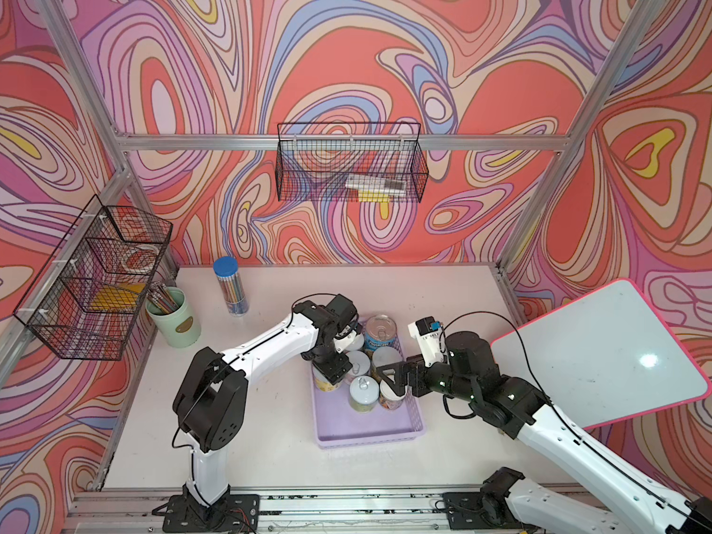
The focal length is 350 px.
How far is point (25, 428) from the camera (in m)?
0.654
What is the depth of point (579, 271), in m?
0.899
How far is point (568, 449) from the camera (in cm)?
47.2
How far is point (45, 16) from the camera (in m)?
0.687
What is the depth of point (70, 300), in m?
0.720
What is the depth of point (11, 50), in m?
0.624
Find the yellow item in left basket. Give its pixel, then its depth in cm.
(119, 296), 72.3 cm
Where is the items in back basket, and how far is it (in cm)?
(371, 188), 92.2 cm
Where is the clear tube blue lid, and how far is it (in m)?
(226, 270), 0.944 m
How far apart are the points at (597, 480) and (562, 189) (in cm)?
81.4
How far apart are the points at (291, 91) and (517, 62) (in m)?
0.523
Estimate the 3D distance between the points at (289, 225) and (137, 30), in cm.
59.3
